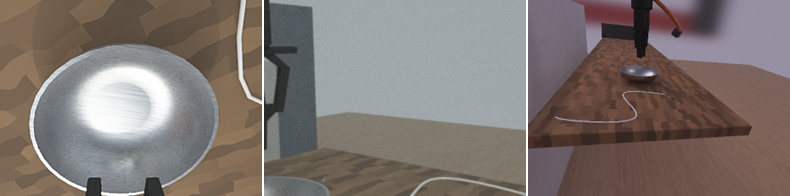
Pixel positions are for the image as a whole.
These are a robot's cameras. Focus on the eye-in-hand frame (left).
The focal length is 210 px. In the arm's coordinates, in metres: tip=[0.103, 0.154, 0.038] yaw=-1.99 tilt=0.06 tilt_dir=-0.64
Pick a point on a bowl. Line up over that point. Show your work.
Bowl: pixel (123, 118)
Where the gripper would land: (114, 108)
Error right in the image ≈ 0.008 m
Error up in the image ≈ -0.012 m
Image right, in the arm's axes = (cos(yaw), sin(yaw)) = (cos(-1.99), sin(-1.99)) = (-0.407, -0.913)
Image up, in the arm's axes = (-sin(yaw), cos(yaw)) = (0.913, -0.407)
Move = error right × image right + error up × image up = 0.008 × (-0.407, -0.913) + (-0.012) × (0.913, -0.407) = (-0.014, -0.002) m
New position = tip + move = (0.103, 0.154) + (-0.014, -0.002) = (0.089, 0.152) m
Length of the move = √((-0.014)² + (-0.002)²) = 0.014 m
Lined up before moving (within 0.02 m)? 0.014 < 0.02, so yes
